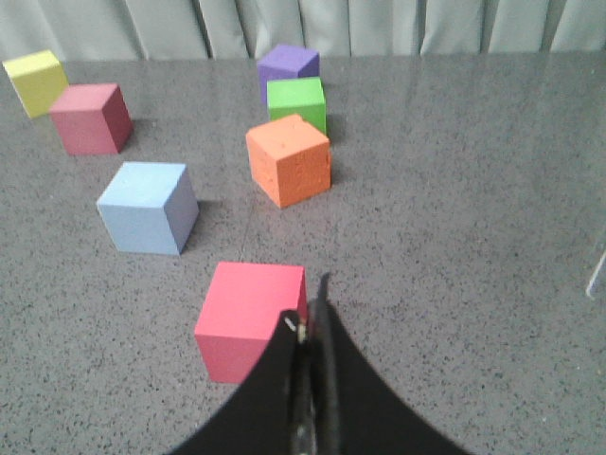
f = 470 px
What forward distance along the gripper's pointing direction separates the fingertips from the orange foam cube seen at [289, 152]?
roughly 32.3 centimetres

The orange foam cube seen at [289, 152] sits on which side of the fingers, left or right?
left

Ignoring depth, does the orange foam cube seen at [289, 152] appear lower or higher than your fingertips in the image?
higher

